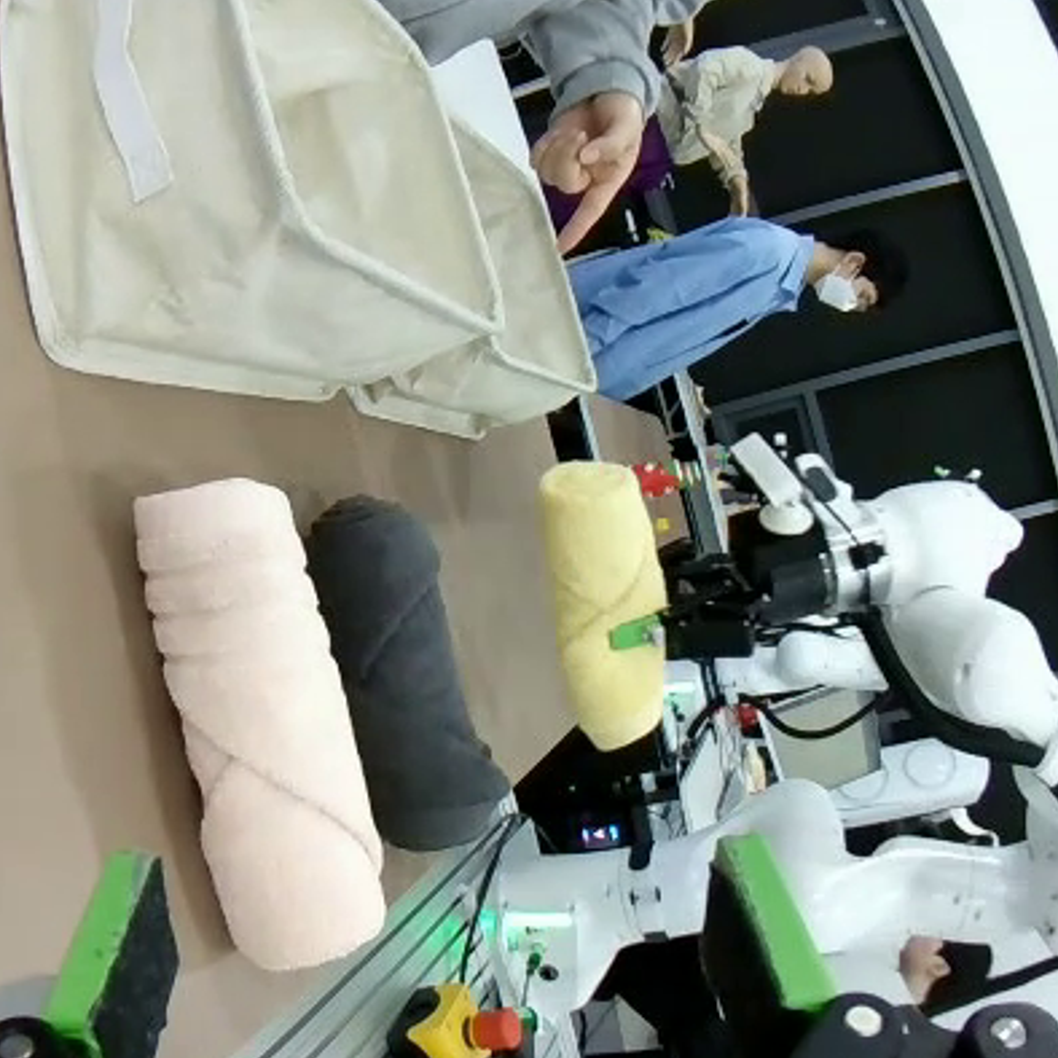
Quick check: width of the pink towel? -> 7.1 cm
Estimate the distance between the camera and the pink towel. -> 40.1 cm
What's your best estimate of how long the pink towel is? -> 21.1 cm
